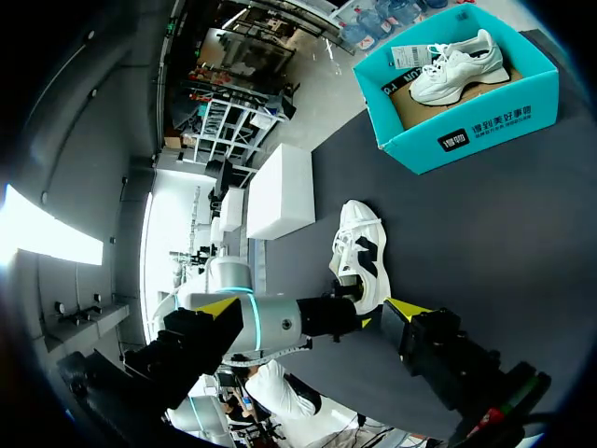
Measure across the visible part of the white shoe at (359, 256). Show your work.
True size ≈ 12.2 cm
Opposite edges: (332, 259), (383, 255)
Apparent size = sqrt((383 - 332)^2 + (259 - 255)^2) = 51 px
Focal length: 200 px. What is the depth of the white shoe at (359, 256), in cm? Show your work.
Depth = focal length * true size / apparent size = 200 * 12.2 / 51 = 47.8 cm
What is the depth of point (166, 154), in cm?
381.9
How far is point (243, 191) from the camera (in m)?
1.656
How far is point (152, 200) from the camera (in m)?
3.590
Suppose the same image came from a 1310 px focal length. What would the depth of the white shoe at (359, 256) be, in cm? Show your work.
Depth = focal length * true size / apparent size = 1310 * 12.2 / 51 = 313.4 cm
